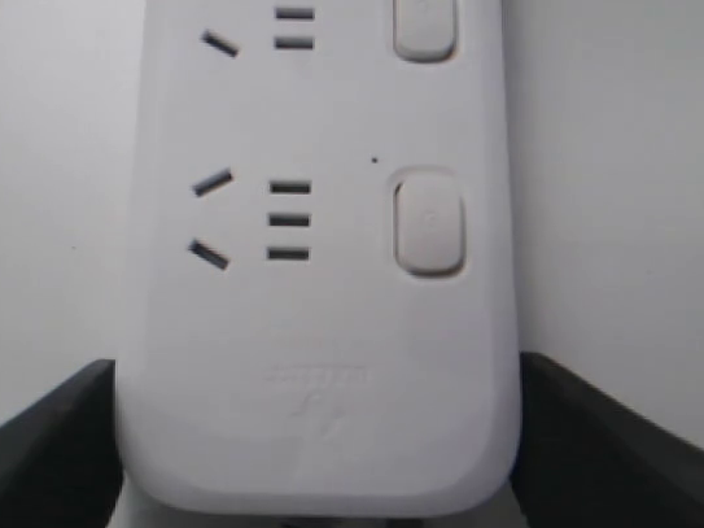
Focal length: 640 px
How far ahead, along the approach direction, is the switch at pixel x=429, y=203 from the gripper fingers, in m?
0.009 metres from the fingertips.
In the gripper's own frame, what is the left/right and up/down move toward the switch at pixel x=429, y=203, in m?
You'd move 0.020 metres to the right and 0.041 metres up.
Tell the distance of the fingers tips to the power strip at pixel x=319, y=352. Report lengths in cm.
2.2 centimetres in a straight line.
